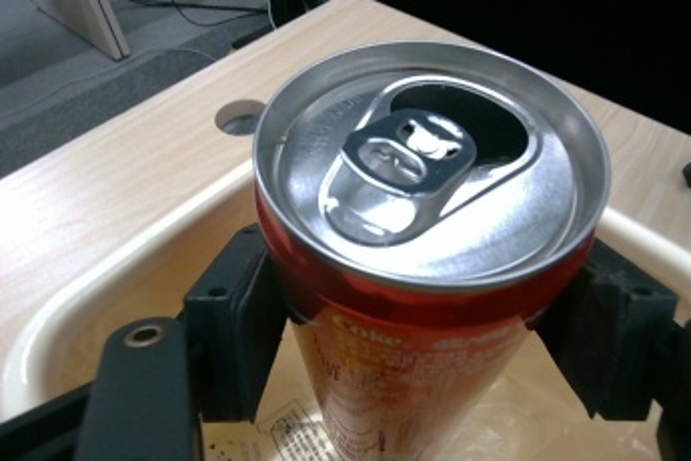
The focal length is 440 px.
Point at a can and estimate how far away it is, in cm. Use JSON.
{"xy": [431, 165], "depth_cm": 7.3}
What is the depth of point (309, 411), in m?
0.237
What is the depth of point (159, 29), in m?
1.652
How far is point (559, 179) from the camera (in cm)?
7.6
